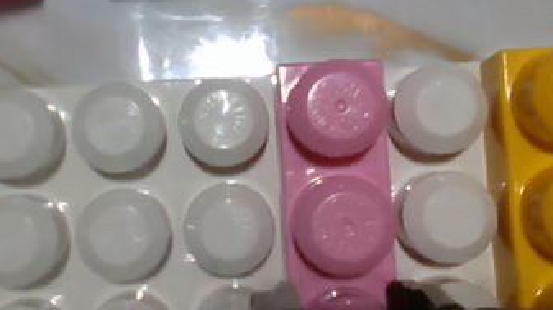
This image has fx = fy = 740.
point-to-point distance the spot at pixel (279, 191)–the pink brick located at (338, 192) ... 3 centimetres
the pink brick located at (338, 192) distance to camera ... 21 centimetres
the spot at pixel (9, 292) / the spot at pixel (205, 4) distance ... 12 centimetres
camera-to-spot at pixel (353, 253) distance ... 21 centimetres
distance from camera to the spot at pixel (430, 279) ... 23 centimetres
